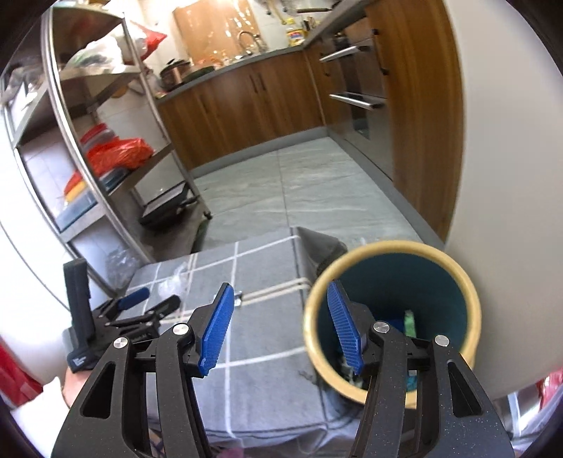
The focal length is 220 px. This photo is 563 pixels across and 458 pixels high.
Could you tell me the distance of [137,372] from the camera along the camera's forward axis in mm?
58

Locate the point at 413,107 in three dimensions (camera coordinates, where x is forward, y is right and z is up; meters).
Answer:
(0.408, 0.334, 0.319)

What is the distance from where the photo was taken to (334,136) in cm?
142.4

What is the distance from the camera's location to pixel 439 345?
60mm

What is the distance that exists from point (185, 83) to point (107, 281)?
4.973ft

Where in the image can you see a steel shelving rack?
(106,141)

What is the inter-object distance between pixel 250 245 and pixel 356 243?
393 millimetres

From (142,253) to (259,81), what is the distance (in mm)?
1423

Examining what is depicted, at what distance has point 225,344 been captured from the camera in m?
0.316

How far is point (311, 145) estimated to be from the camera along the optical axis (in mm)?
1542

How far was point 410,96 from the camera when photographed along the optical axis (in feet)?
1.303

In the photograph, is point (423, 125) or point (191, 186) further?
point (191, 186)

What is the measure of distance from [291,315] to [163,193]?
3.299ft

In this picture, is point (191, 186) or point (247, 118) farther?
point (247, 118)

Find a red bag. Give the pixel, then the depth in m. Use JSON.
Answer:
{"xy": [118, 153], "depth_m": 0.495}

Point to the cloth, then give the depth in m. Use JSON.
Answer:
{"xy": [267, 388], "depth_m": 0.243}

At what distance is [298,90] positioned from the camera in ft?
4.504

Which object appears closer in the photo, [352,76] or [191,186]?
[352,76]

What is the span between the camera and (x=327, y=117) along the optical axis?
4.623 feet

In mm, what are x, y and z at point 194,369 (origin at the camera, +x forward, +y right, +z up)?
(62, -31, -49)
